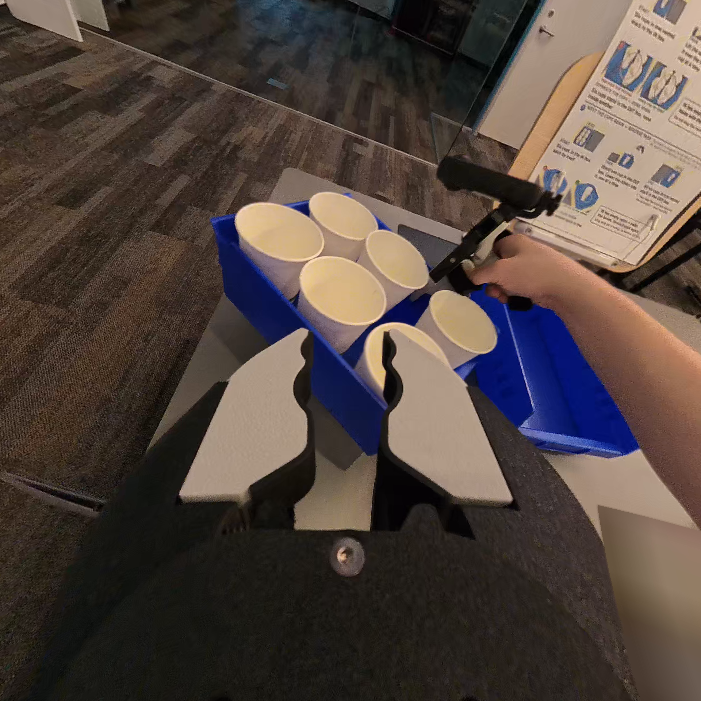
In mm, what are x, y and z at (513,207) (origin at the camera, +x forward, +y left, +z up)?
(310, -171, 150)

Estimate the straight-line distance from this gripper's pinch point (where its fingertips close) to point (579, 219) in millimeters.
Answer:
588

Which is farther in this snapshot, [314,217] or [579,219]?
[579,219]

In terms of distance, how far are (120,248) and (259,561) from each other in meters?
1.618

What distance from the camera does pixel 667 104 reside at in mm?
426

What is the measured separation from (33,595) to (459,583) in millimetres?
1136

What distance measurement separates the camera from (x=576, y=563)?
53 mm

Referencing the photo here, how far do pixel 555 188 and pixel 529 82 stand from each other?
3899mm

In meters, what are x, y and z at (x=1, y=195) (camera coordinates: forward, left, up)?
(1.231, 1.460, 0.650)

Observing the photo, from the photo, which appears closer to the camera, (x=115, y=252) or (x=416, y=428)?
(x=416, y=428)

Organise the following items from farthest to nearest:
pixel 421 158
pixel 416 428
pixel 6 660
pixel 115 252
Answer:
pixel 421 158
pixel 115 252
pixel 6 660
pixel 416 428

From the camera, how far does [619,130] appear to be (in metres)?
0.443

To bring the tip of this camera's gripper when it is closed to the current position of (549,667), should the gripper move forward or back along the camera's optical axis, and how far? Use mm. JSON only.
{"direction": "back", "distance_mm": 106}

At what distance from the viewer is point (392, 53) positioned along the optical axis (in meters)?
4.217

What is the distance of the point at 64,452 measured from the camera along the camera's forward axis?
2.783 feet

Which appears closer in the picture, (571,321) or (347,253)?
(571,321)

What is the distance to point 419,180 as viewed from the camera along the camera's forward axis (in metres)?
2.409

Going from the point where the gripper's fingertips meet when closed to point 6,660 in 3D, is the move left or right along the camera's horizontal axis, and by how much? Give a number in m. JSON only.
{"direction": "left", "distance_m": 0.742}

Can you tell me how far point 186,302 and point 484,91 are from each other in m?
4.789

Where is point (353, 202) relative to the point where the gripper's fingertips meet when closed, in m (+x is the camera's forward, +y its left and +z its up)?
(0.244, -0.004, 0.188)

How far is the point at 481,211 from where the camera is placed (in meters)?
2.428

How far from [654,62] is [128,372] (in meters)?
1.403

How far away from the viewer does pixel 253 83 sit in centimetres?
248.7

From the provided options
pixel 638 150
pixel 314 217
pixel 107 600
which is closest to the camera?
pixel 107 600

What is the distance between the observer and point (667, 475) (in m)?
0.229

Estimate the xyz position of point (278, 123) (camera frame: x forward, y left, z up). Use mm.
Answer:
(2241, 547, 1731)

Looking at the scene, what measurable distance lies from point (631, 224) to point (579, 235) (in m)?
0.088
